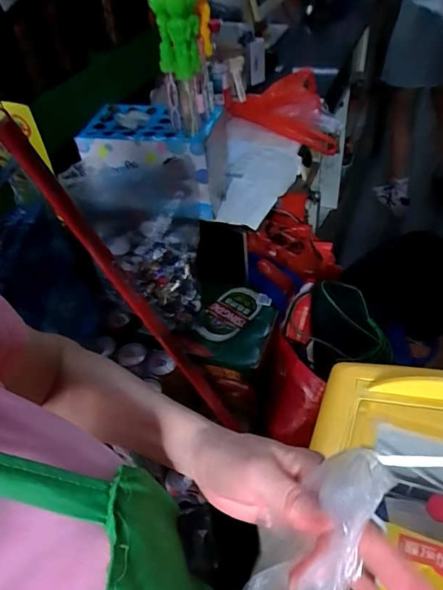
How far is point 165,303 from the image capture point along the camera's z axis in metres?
0.81

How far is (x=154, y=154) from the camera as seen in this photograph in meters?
0.74

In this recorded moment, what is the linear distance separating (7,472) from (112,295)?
25.44 inches

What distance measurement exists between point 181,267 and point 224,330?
0.15m

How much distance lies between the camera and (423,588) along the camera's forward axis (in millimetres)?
224

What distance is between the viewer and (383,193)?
2091 mm

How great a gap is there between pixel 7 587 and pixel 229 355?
62.9 centimetres

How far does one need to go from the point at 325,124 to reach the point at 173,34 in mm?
501

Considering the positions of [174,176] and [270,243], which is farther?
[270,243]

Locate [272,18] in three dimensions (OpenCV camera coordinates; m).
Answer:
(0.178, -0.967, 1.537)

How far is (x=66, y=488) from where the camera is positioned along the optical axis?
0.21 m

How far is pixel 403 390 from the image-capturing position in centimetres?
53.9

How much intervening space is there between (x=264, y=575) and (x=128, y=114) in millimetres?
733

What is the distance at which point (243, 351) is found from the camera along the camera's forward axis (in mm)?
806

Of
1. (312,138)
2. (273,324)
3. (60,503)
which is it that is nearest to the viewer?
(60,503)

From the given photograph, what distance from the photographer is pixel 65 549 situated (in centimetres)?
20.3

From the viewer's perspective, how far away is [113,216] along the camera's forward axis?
825 millimetres

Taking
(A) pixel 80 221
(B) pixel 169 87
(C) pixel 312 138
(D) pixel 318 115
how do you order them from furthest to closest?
(D) pixel 318 115 > (C) pixel 312 138 > (B) pixel 169 87 > (A) pixel 80 221

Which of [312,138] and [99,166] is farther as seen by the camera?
[312,138]

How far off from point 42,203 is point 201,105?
12.01 inches

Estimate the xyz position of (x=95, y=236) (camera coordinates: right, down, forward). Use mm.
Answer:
(-148, -68, 517)

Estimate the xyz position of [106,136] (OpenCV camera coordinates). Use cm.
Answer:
(-19.4, -26.8, 74.5)

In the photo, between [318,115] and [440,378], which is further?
[318,115]
